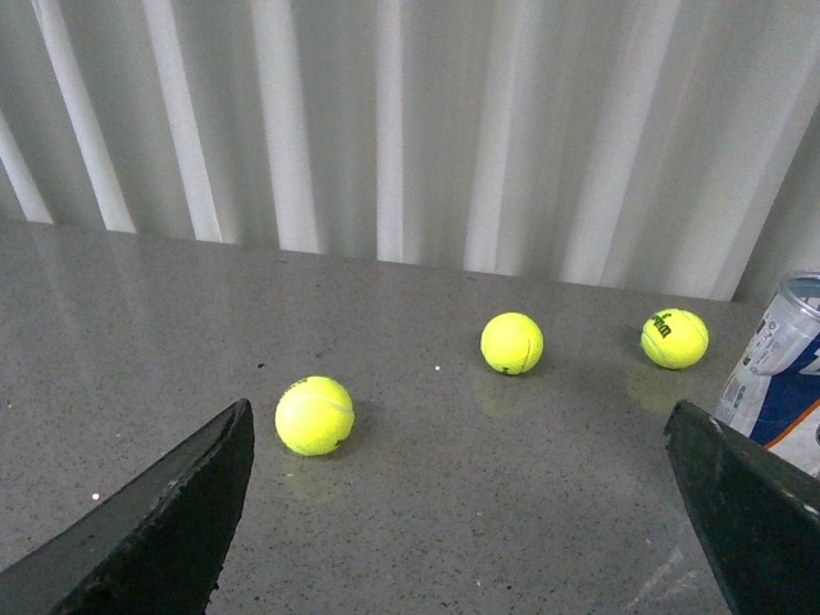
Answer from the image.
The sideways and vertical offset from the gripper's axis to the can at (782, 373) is 23.7 cm right and 13.0 cm down.
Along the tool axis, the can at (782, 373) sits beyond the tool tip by 19.1 cm.
